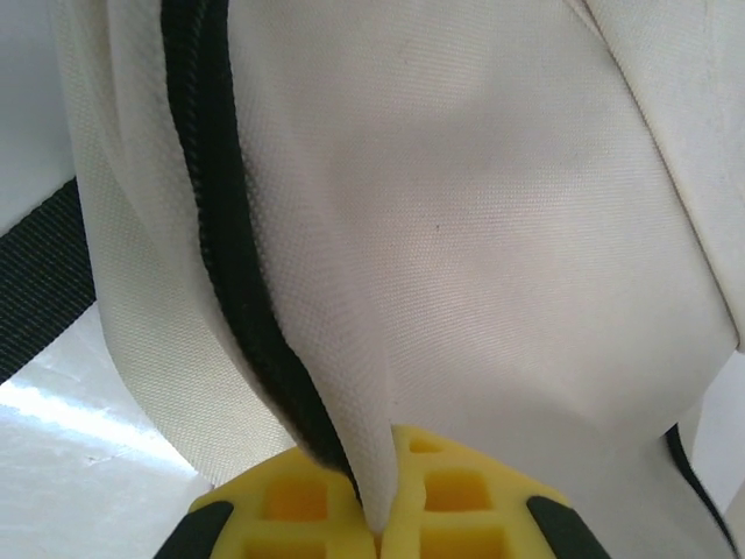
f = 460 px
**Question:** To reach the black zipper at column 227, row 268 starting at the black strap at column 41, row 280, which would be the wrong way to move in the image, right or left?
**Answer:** Left.

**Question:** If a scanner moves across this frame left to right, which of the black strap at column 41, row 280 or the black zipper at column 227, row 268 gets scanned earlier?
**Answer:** The black strap.

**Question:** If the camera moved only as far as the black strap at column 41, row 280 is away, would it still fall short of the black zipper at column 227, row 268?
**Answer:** No.

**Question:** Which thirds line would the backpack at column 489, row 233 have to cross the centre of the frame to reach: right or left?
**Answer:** Left.

